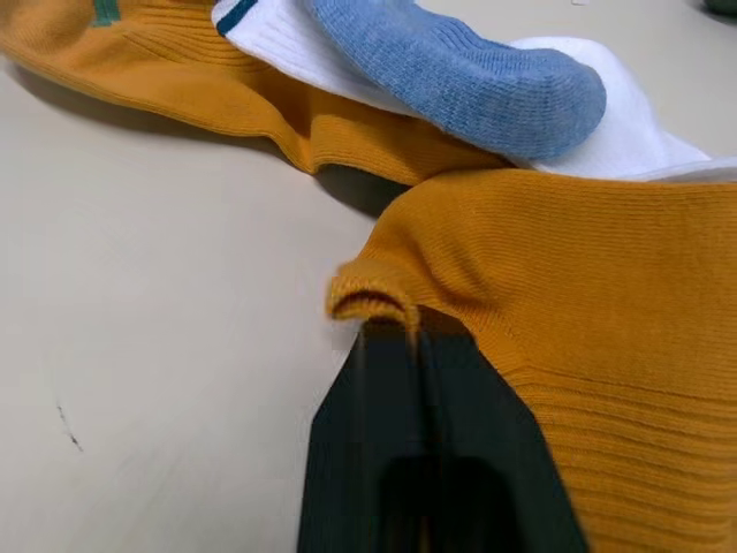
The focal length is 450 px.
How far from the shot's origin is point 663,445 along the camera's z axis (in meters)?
0.079

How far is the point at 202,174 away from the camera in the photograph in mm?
134

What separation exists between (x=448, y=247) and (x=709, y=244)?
5.1 cm

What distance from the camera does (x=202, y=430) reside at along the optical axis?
0.300 feet

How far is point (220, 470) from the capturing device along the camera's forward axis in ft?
0.287

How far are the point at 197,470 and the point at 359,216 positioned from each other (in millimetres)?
80

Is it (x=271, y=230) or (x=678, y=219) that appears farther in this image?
(x=271, y=230)

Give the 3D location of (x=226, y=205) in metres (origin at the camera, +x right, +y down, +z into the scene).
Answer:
(-0.040, -0.020, 0.129)

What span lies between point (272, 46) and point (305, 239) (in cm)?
5.9

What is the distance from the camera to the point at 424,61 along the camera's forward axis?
0.103 m

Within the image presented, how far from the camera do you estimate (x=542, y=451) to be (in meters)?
0.061

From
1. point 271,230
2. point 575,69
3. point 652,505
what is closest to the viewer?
point 652,505

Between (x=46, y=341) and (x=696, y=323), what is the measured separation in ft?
0.435

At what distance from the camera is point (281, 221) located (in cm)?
12.9

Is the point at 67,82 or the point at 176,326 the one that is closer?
the point at 176,326

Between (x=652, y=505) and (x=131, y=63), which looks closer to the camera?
(x=652, y=505)

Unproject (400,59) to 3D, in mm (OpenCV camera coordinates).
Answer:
(8, -51, 105)

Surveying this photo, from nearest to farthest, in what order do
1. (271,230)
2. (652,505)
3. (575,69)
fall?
(652,505)
(575,69)
(271,230)

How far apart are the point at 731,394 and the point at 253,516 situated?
0.291ft

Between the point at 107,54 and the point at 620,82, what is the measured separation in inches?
6.52

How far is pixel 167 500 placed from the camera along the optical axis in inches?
3.26

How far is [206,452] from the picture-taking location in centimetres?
8.9

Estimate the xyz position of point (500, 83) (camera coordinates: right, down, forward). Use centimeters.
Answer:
(2.9, -4.2, 9.8)
